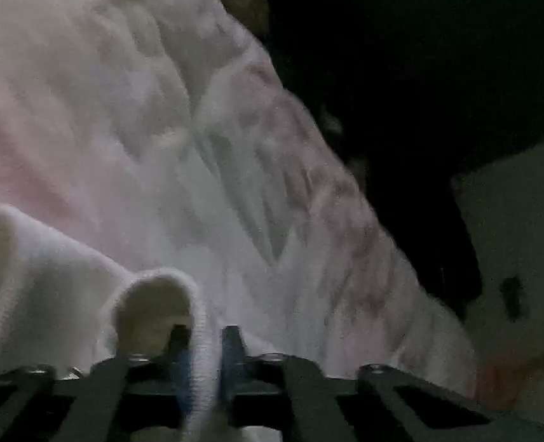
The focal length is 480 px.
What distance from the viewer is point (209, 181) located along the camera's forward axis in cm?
30.5

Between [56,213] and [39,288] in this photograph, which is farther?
[56,213]

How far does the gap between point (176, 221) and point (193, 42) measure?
154 millimetres

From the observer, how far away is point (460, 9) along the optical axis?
143.2 centimetres

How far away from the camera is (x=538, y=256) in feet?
5.65

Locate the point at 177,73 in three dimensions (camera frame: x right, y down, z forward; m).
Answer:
(-0.063, -0.101, 0.308)

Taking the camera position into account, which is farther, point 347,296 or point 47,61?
point 347,296

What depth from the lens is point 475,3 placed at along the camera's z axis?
4.638ft

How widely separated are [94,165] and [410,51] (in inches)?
60.99

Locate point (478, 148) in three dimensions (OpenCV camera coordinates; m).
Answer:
(0.897, -0.303, 1.885)

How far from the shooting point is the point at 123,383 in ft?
0.28

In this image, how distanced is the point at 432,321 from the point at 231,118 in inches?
24.00

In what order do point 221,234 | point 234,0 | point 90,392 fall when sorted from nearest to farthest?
1. point 90,392
2. point 221,234
3. point 234,0

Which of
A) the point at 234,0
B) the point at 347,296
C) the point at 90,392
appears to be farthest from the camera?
the point at 234,0

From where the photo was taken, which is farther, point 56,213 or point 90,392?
point 56,213

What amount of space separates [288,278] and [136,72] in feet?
0.64

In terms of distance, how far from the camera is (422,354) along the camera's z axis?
701 millimetres

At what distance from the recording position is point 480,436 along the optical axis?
6.8 centimetres

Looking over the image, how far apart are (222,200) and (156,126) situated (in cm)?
7.0

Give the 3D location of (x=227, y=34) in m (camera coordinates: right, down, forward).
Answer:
(-0.036, -0.163, 0.391)

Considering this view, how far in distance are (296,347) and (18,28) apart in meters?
0.29

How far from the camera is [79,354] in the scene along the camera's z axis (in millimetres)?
135

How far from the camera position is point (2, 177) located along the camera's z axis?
151mm
